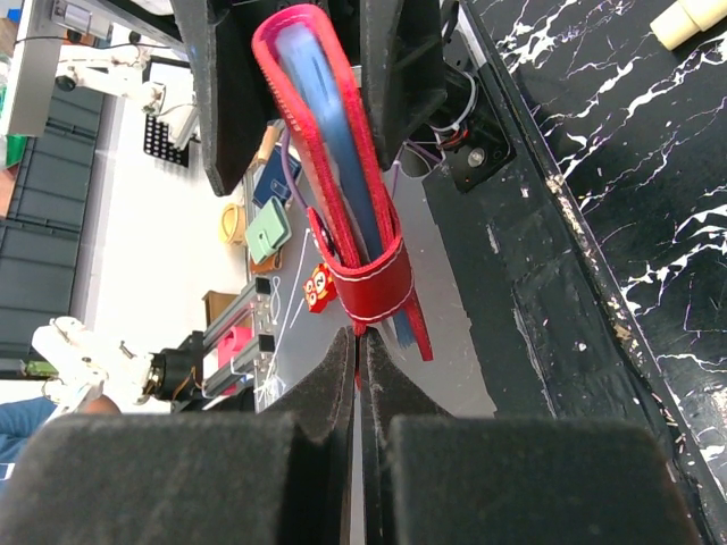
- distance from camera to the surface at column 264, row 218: 0.776 m
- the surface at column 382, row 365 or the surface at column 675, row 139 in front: the surface at column 382, row 365
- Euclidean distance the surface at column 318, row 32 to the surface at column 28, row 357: 2.314 m
